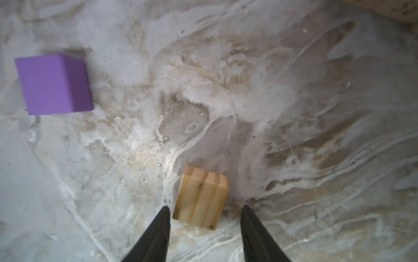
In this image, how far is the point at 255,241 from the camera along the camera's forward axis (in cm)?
7.0

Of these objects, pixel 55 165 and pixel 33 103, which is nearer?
pixel 33 103

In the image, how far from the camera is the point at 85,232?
0.382 feet

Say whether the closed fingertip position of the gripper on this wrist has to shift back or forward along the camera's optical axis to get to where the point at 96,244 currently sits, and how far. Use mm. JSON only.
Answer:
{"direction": "forward", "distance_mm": 23}

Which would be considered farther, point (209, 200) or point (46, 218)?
point (46, 218)

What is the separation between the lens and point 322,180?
0.327 feet

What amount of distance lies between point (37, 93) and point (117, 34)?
55mm

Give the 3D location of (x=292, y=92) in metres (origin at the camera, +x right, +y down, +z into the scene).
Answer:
(0.054, -0.021, 0.091)

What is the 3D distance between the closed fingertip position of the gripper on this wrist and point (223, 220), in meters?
0.023

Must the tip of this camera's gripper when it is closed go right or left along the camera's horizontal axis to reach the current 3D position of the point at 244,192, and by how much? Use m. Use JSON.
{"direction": "right", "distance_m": 0.029}

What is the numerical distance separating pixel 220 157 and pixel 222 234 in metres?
0.057

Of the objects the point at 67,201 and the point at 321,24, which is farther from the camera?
the point at 67,201

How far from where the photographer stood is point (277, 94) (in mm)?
92

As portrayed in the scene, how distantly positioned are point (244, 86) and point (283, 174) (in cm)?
6.1

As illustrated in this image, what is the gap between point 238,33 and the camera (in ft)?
0.285

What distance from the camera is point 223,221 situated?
10.8 cm

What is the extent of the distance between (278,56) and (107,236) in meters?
0.172

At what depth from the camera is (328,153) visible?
3.79 inches

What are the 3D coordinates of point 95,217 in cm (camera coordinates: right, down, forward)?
(-8.6, 6.4, 11.3)

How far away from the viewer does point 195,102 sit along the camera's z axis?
0.311 feet

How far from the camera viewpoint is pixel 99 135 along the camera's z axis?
0.102 meters

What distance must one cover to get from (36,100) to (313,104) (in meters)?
0.164

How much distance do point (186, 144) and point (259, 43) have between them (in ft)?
0.243

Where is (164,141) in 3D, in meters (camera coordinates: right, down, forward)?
(-0.029, 0.008, 0.100)

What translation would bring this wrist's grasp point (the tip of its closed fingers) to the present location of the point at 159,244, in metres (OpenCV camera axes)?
(-0.022, 0.003, -0.021)
